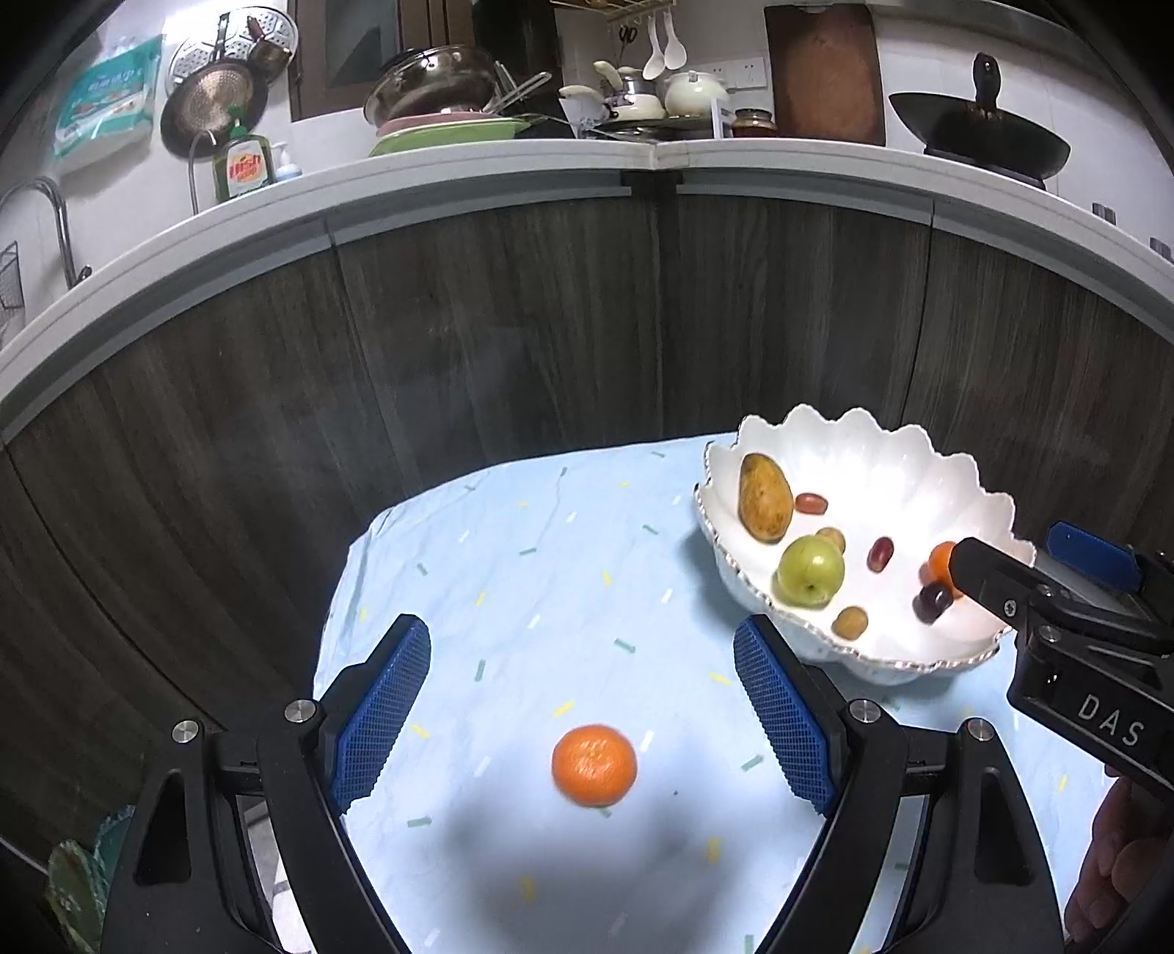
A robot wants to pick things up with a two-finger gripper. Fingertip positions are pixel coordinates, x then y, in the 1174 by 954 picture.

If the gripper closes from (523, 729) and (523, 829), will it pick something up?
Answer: No

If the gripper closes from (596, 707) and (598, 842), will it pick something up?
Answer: Yes

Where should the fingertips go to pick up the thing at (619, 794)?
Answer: [[536, 778], [655, 762]]

